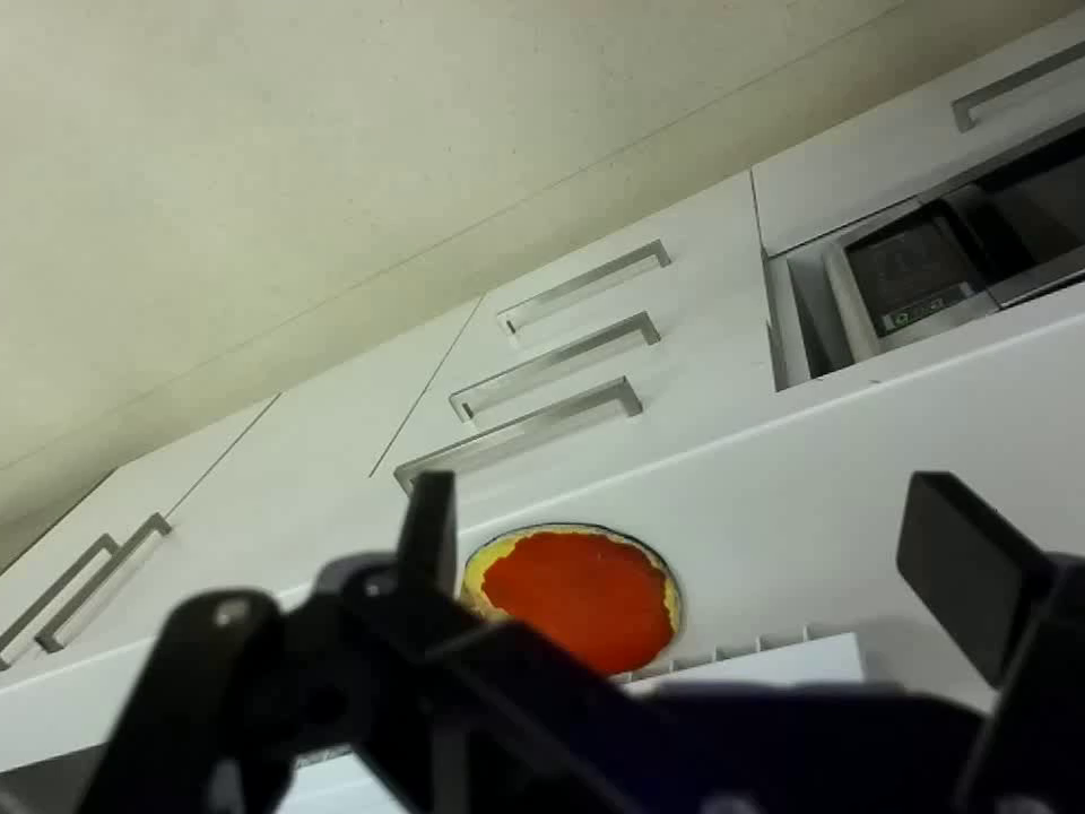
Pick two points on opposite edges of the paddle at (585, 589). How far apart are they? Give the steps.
Real size ~ 16.2 cm
Edge pixels: (488, 542), (677, 634)
Size in pixels = sqrt((677 - 488)**2 + (634 - 542)**2) = 210 px
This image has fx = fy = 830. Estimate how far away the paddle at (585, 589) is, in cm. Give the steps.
Depth = focal length * real size / size in pixels = 830 * 16.2 / 210 = 64.0 cm
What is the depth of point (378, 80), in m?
1.388
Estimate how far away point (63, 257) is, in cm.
168.9
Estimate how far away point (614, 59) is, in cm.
129.7
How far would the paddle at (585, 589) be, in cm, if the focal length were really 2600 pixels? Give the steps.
Depth = focal length * real size / size in pixels = 2600 * 16.2 / 210 = 200.6 cm
